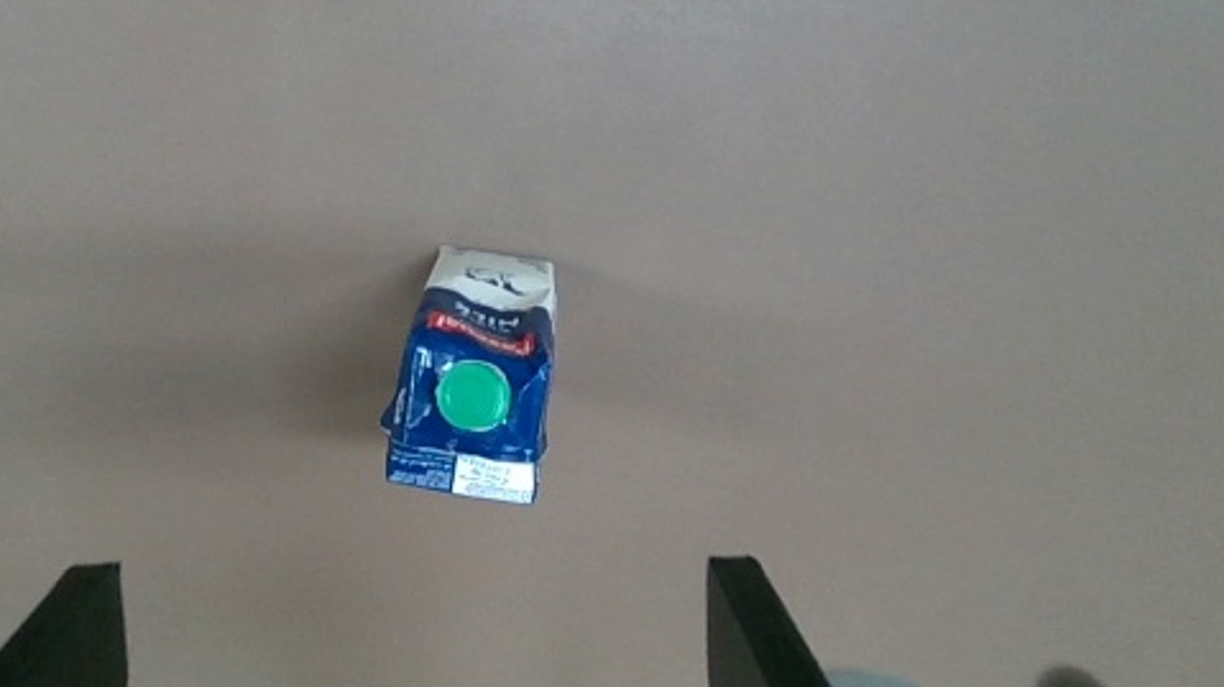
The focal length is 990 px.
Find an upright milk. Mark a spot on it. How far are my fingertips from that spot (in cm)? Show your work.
Where the fingertips would meet: at (416, 576), depth ≈ 16.4 cm
Upright milk: at (476, 409), depth ≈ 45.2 cm
Forward = object depth − fingertip depth = 45.2 − 16.4 = 28.8 cm
Right of the fingertips ≈ 0.9 cm
Down from the fingertips ≈ 2.9 cm
Straight-line distance = √(forward² + right² + down²) = √(28.8² + 0.9² + 2.9²) = 29.0 cm
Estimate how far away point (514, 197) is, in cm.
64.9
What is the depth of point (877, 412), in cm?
66.3
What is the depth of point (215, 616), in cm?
69.3
